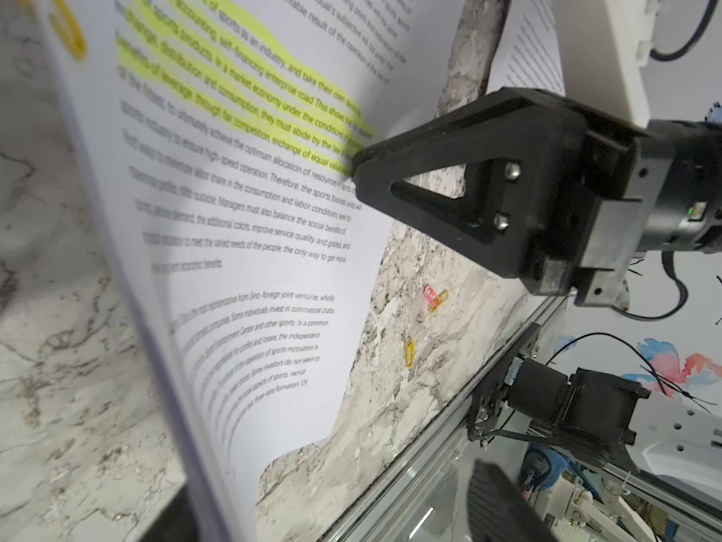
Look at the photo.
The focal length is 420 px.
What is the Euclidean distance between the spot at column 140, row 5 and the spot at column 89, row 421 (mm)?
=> ~119 millimetres
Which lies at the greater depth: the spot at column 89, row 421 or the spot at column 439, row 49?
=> the spot at column 439, row 49
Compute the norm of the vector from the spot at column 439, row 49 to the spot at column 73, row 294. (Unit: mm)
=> ~202 millimetres
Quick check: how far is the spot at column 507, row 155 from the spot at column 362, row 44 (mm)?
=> ~76 millimetres
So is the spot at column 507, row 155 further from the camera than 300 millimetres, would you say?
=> no
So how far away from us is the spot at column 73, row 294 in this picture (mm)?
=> ~116 millimetres
